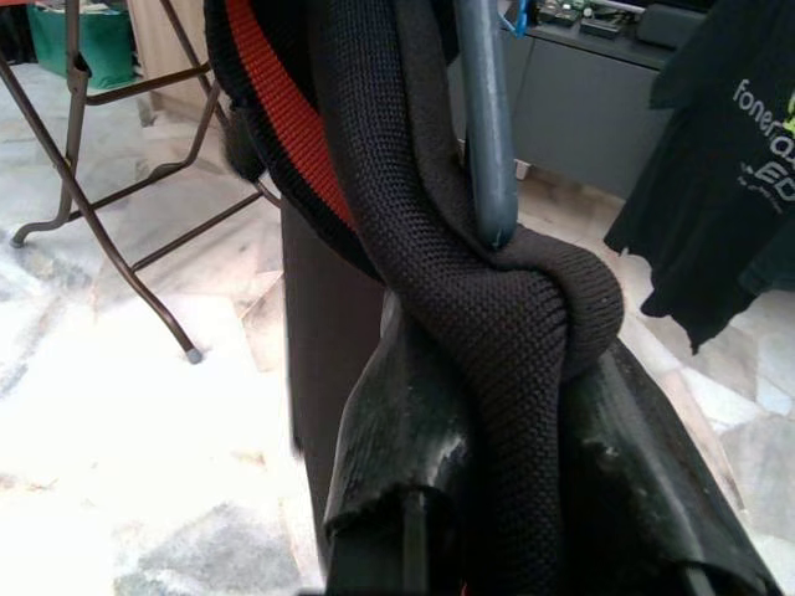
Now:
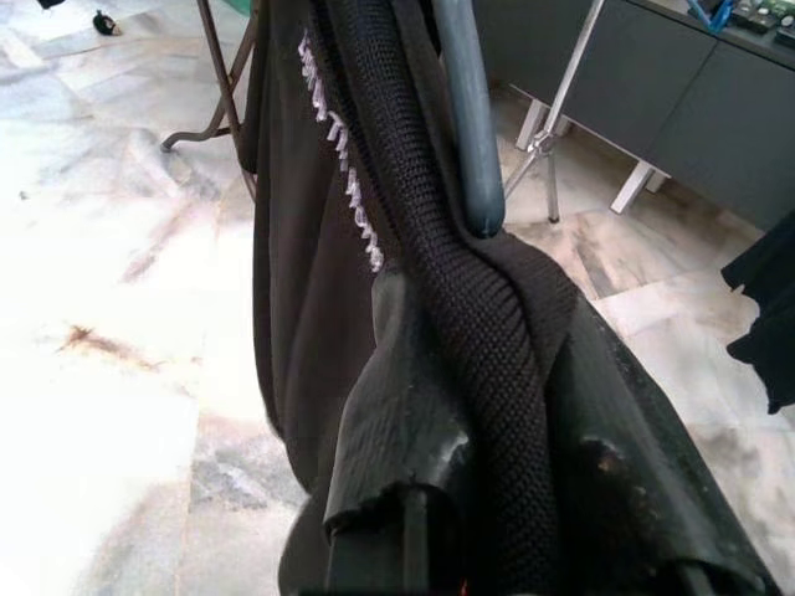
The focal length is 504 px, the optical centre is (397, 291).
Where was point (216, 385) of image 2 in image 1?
[125, 485]
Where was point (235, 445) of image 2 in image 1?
[159, 545]
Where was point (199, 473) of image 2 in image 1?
[123, 590]
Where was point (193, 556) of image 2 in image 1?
out of view
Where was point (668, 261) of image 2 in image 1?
hidden
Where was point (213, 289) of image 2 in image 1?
[101, 383]
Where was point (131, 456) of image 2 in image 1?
out of view
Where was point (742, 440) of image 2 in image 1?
hidden
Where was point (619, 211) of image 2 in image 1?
hidden
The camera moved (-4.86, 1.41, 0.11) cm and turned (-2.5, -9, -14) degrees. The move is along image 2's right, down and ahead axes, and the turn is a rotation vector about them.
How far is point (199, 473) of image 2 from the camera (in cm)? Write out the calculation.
In image 1: (123, 590)
Lens distortion: small
Corrected for the turn = (123, 590) rotated by (2.5, 9, 14) degrees = (168, 482)
Disparity in x = 168 - 199 = -31 px
Pixels from centre = 168 - 397 = -229 px
Depth = (focal length · move right - pixels from centre · move ahead) / disparity = (504 · (-4.86) - (-229) · 0.11) / (-31) = (-2449.44 - (-25.19)) / (-31) = -2424.25 / (-31) = 78.2 cm
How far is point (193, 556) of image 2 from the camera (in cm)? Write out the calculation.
In image 1: out of view, so can't triangulate
Estimated depth ≈ 69.3 cm
